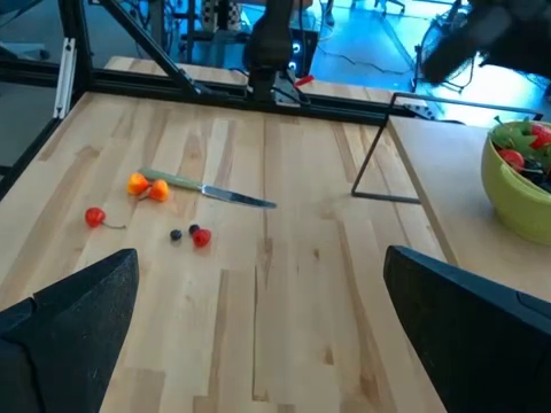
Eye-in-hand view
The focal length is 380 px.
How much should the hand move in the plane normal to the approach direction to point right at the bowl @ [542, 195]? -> The gripper should go 22.7 cm to the right and 3.7 cm down.
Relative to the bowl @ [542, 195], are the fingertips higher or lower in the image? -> The fingertips are lower in the image.
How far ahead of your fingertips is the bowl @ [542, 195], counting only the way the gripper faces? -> Roughly 17.6 cm.
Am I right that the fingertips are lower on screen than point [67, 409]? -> No.
